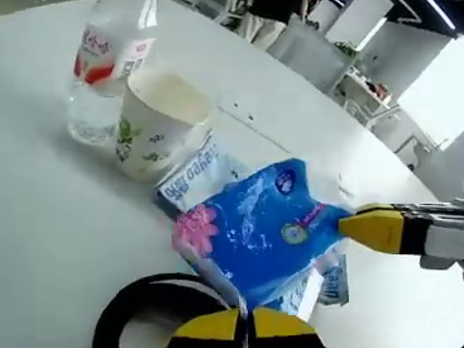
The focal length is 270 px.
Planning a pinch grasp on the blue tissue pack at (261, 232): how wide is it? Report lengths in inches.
2.7 inches
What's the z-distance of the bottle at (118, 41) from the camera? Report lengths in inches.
6.1 inches
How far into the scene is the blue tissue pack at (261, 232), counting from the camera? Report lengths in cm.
15.2 centimetres
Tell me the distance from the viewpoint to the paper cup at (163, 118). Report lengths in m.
0.178 metres
